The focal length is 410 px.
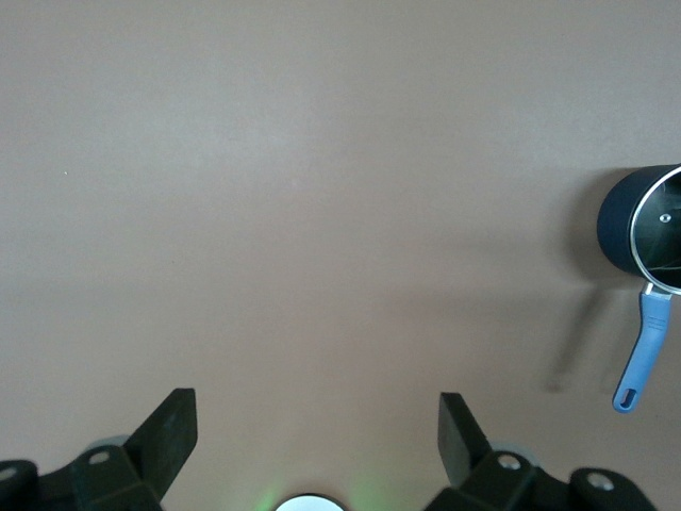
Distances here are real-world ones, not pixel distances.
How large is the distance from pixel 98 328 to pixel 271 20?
1.781ft

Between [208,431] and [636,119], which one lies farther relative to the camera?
[208,431]

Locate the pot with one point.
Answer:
(638,230)

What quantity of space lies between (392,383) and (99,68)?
64.4cm

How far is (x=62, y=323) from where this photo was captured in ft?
2.182

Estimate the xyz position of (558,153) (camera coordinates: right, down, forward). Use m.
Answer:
(0.306, -0.152, 0.585)

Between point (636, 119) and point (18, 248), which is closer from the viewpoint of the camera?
point (636, 119)

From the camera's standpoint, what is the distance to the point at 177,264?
0.639 meters

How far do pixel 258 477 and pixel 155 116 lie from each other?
60.4 cm

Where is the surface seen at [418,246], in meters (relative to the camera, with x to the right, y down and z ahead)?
(0.112, -0.020, 0.618)

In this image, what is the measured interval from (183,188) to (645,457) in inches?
33.28

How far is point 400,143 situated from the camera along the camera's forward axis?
0.592m

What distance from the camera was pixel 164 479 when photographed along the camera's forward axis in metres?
0.122

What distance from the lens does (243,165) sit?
1.991 ft

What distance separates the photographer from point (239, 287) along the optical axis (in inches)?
25.26

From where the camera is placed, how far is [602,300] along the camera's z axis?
2.035 feet

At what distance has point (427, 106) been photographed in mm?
581

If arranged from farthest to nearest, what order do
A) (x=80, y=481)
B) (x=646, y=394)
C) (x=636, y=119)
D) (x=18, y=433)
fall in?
(x=18, y=433) → (x=646, y=394) → (x=636, y=119) → (x=80, y=481)
